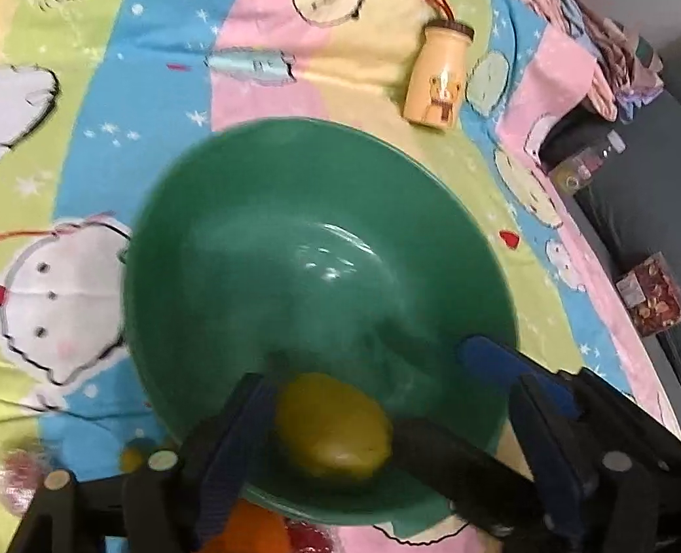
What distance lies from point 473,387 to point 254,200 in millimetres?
175

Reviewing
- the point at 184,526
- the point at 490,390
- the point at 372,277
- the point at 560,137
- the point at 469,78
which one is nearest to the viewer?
the point at 184,526

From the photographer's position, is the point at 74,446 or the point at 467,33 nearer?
the point at 74,446

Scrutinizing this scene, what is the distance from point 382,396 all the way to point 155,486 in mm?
191

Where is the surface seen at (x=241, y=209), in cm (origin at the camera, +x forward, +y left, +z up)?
(24.4, 6.2, 4.1)

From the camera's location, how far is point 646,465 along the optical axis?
0.111m

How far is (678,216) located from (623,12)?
84.0cm

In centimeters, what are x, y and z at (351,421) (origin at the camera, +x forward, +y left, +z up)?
(17.4, -0.4, -6.5)

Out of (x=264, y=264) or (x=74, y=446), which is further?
(x=264, y=264)

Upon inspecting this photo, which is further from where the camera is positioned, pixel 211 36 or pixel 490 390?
pixel 211 36

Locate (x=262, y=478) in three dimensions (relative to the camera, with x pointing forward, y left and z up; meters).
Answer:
(0.139, 0.032, -0.077)

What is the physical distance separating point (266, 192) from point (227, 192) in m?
0.030

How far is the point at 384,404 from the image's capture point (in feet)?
0.793

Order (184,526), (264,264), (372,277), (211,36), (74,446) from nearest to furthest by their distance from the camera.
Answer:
(184,526) < (74,446) < (264,264) < (372,277) < (211,36)

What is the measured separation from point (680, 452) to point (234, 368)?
230mm

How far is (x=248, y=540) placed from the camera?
126 mm

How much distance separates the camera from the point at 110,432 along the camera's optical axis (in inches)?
6.69

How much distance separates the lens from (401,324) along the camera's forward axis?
0.274 m

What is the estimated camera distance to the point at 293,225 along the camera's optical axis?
0.890ft

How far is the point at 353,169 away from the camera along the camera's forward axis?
0.854 feet

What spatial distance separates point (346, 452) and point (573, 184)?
27.31 inches

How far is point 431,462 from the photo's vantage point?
101mm

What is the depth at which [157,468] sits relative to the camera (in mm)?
75
